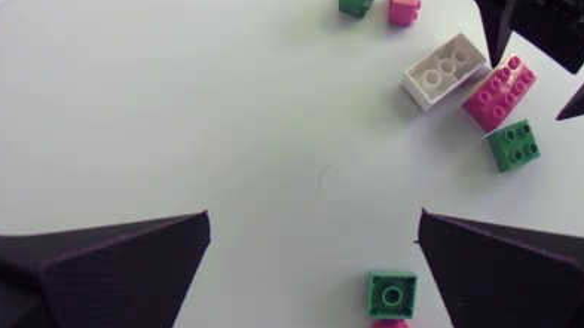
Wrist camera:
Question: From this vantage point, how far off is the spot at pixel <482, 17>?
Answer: ~18.7 cm

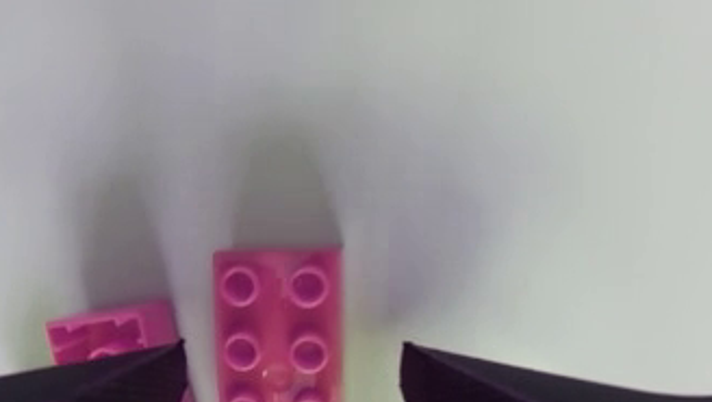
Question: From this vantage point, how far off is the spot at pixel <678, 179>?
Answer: ~13.3 cm

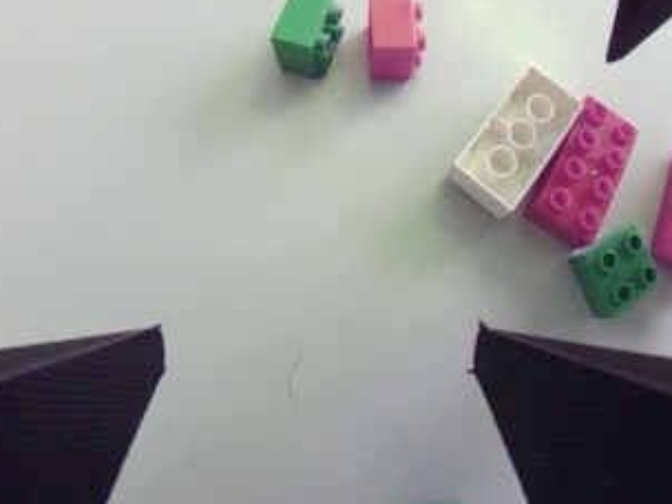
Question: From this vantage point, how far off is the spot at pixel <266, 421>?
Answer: ~21.0 cm

